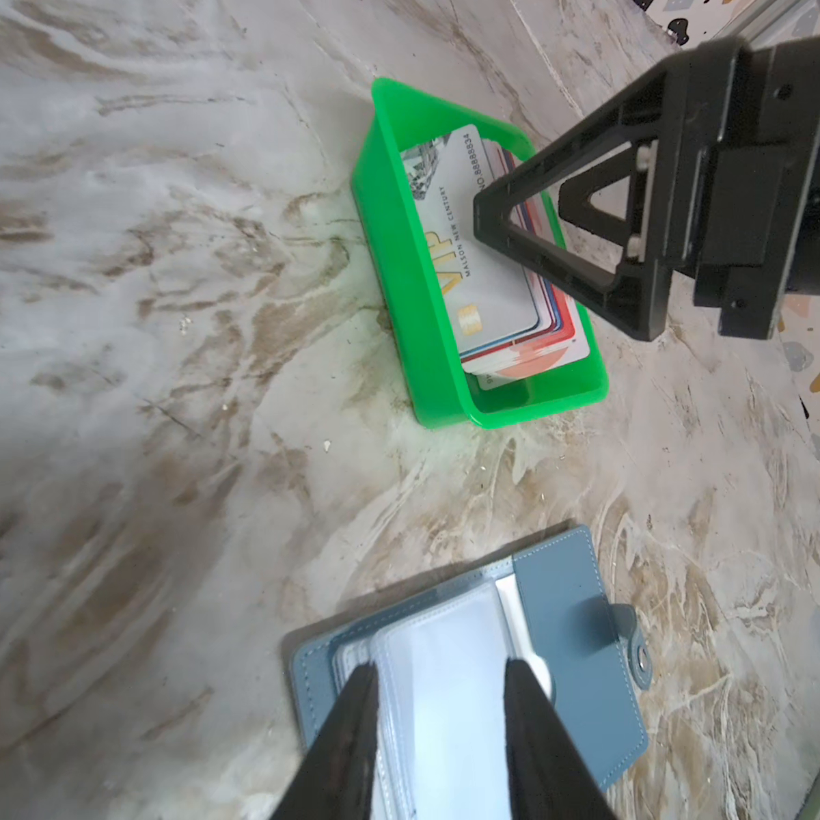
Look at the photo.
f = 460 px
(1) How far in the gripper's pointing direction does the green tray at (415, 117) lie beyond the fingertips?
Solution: About 16.2cm
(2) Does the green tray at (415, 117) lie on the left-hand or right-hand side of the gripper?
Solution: Left
